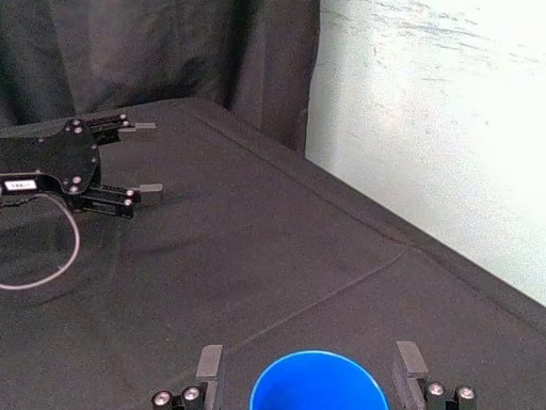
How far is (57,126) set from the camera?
70.9 centimetres

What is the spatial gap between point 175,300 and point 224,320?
5.3 cm

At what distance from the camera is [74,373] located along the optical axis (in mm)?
317

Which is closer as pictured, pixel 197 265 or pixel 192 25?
pixel 197 265

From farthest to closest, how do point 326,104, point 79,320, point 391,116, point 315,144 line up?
point 315,144, point 326,104, point 391,116, point 79,320

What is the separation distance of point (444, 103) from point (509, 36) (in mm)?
141

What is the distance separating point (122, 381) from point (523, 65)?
2.064 feet

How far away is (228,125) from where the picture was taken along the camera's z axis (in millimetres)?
729

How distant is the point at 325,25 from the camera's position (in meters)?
0.896

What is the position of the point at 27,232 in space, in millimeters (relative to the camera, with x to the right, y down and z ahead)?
(-271, 30, 465)

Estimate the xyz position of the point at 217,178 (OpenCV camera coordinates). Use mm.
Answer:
(-76, -35, 574)

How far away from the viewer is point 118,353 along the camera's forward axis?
1.091ft

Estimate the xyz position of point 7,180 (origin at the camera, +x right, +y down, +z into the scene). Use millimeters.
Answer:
(-209, -19, 335)

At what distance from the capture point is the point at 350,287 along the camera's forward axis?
40.1cm

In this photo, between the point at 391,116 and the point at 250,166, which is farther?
the point at 391,116

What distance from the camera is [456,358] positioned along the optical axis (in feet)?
1.090

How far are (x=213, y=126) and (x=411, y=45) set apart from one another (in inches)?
14.51

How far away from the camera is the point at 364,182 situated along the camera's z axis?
93.0cm

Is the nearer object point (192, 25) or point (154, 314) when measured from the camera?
point (154, 314)

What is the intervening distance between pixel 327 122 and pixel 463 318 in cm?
67.7

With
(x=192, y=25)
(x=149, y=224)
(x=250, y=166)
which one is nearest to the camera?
(x=149, y=224)

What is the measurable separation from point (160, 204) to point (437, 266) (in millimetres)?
328

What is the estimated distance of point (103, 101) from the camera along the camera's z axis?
0.774m
